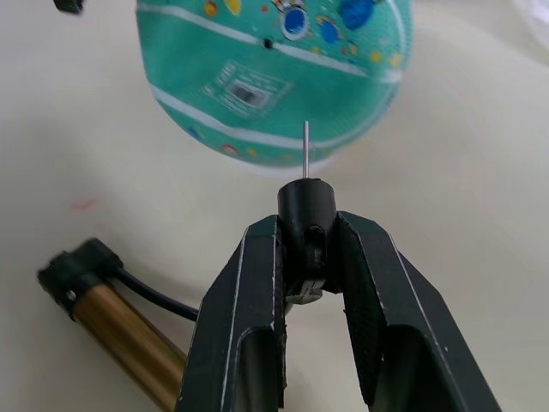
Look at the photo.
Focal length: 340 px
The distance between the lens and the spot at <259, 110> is 19.9 centimeters.
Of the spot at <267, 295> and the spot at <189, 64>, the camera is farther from the spot at <189, 64>.
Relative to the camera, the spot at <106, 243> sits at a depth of 24.7 centimeters.
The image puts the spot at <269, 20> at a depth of 18.5 centimeters.
